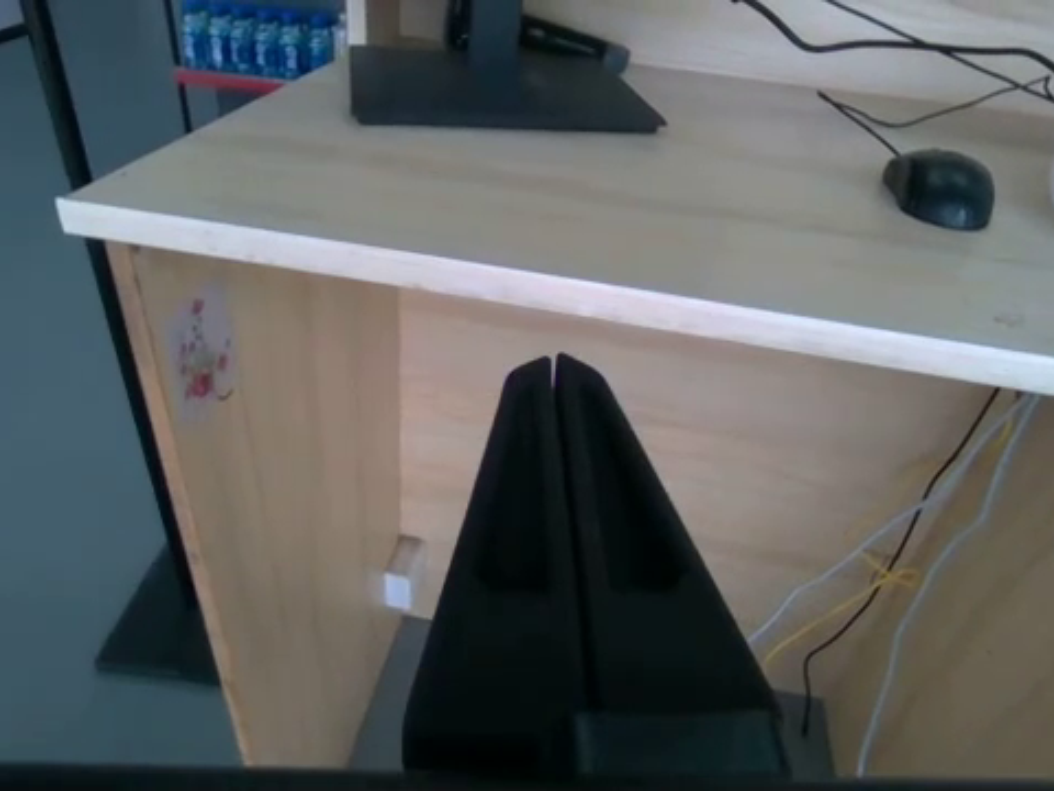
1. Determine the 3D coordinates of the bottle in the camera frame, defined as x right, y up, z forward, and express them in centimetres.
(-38.7, 65.6, 123.0)
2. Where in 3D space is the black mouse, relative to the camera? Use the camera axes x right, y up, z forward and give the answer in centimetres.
(27.4, 13.9, 42.6)
